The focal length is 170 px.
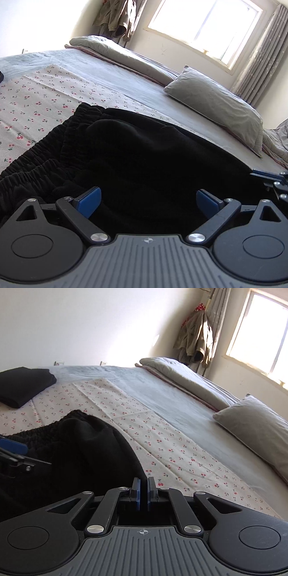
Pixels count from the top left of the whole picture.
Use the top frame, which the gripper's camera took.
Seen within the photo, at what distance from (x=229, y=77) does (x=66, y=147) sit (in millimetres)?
2554

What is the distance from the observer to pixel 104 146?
0.689 ft

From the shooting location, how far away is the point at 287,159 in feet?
3.17

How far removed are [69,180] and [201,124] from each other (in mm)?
641

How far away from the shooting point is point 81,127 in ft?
0.74

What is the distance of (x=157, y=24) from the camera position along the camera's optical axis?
1.96m

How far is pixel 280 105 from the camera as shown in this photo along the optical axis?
5.299ft

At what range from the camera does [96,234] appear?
0.199ft

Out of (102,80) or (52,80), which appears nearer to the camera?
(52,80)

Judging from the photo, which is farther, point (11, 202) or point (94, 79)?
point (94, 79)

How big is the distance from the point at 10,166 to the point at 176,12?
2674 millimetres

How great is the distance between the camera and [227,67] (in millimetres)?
2066

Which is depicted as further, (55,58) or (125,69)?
(125,69)

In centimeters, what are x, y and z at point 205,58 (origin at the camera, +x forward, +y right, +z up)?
(206.2, 88.7, 126.4)

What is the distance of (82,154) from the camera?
21.4 cm

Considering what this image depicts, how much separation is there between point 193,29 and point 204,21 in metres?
0.24

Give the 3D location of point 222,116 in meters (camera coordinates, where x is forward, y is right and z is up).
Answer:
(0.803, 0.412, 0.151)
